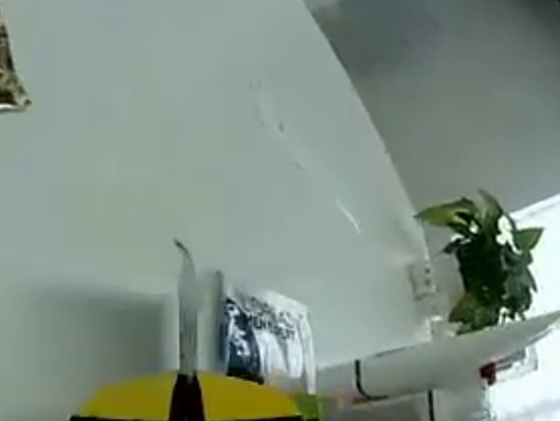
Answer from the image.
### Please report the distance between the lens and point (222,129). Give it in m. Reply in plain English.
Relative to the camera, point (222,129) sits at a depth of 0.282 metres.

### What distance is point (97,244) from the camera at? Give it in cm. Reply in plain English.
In camera coordinates, point (97,244) has a depth of 15.0 centimetres.

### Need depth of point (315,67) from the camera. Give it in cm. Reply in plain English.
The camera is separated from point (315,67) by 70.0 centimetres.

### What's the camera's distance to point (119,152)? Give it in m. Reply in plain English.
The estimated depth of point (119,152) from the camera is 0.177 metres.

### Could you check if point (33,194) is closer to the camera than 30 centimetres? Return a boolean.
true

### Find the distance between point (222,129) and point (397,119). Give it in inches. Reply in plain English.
The distance separating point (222,129) and point (397,119) is roughly 105.9 inches.

